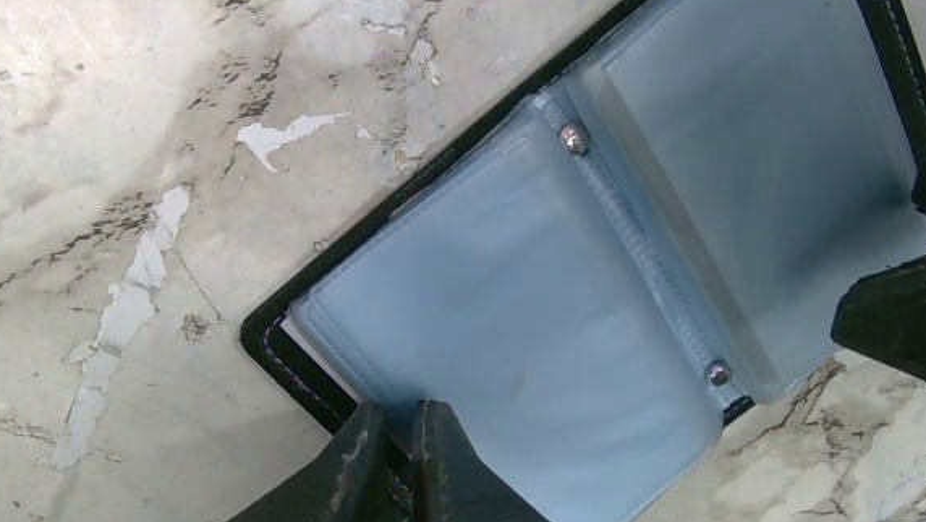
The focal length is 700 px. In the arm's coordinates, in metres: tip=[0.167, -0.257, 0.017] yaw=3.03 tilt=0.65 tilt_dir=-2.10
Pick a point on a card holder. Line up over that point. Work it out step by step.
Card holder: pixel (611, 266)
Where the gripper would land: (396, 404)
Offset right in the image ≈ 0.046 m
Offset up in the image ≈ 0.029 m
Image right, in the arm's axes = (cos(yaw), sin(yaw)) = (cos(3.03), sin(3.03)) = (-0.994, 0.111)
Image up, in the arm's axes = (-sin(yaw), cos(yaw)) = (-0.111, -0.994)
Move = offset right × image right + offset up × image up = 0.046 × (-0.994, 0.111) + 0.029 × (-0.111, -0.994) = (-0.049, -0.024) m
Goal = tip + move = (0.167, -0.257) + (-0.049, -0.024) = (0.118, -0.281) m
Distance to move = √((-0.049)² + (-0.024)²) = 0.055 m
Already lined up (within 0.02 m)? 0.055 ≥ 0.02, so no
